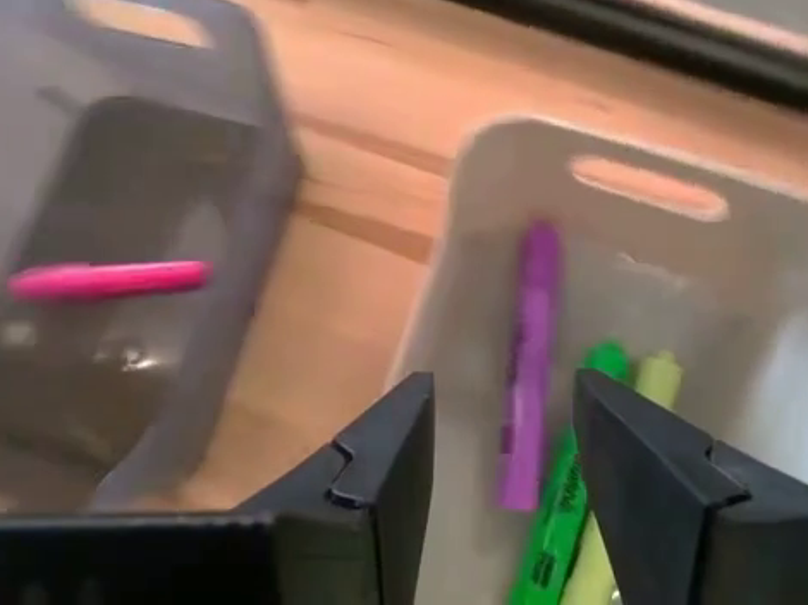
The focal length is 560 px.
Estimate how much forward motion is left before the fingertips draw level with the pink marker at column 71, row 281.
approximately 13.9cm
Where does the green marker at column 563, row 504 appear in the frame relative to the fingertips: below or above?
below
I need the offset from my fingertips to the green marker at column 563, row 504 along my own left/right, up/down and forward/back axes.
right 3.0cm, down 9.8cm, forward 8.1cm
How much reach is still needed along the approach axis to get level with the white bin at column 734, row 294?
approximately 12.5cm
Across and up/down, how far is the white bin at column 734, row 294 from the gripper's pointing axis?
right 10.6cm, down 2.6cm
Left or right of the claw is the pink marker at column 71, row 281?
left
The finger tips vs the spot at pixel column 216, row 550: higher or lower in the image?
higher
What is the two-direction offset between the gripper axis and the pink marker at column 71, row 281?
left 18.5cm, down 2.5cm
